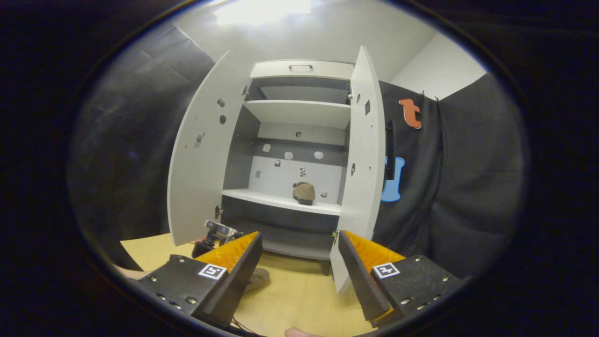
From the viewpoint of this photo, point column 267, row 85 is 0.652 meters away.
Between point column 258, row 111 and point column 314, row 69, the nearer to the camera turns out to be point column 314, row 69.
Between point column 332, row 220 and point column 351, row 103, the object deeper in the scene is point column 332, row 220.
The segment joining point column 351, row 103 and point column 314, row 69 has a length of 0.275 meters.
